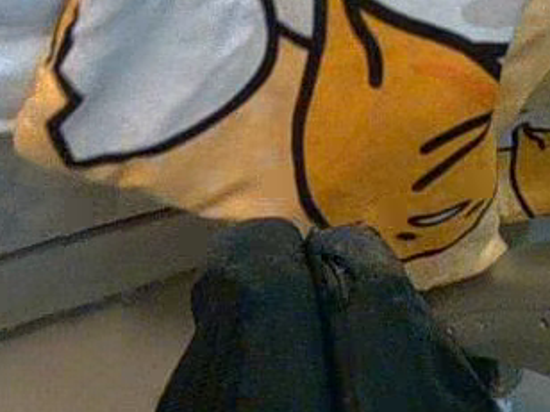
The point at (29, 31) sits 11.4 in from the camera.
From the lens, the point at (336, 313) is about 3.1 in away.
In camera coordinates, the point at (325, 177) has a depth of 13.0 in.
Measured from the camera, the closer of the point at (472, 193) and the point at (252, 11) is the point at (252, 11).
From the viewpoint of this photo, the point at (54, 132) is 12.0 in away.
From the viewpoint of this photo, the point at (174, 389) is 2.8 in away.
